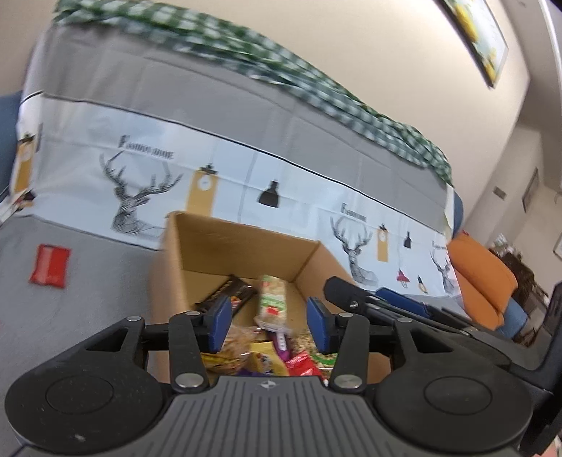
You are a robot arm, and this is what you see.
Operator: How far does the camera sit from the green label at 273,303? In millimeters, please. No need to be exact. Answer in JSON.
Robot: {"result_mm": 387}
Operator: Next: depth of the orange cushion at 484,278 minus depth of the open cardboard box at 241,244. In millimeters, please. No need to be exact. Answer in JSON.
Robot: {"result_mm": 599}
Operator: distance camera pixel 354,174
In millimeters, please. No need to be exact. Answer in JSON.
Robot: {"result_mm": 799}
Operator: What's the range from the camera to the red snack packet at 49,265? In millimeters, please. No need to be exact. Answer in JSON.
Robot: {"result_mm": 275}
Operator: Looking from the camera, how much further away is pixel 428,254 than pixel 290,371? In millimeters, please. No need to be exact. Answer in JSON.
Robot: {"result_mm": 748}
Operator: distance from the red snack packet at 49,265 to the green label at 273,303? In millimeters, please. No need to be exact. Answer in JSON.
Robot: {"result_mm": 343}
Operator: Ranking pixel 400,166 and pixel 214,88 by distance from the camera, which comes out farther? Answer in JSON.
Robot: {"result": "pixel 400,166"}
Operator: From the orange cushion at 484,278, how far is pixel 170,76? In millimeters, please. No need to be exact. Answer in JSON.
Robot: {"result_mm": 1462}
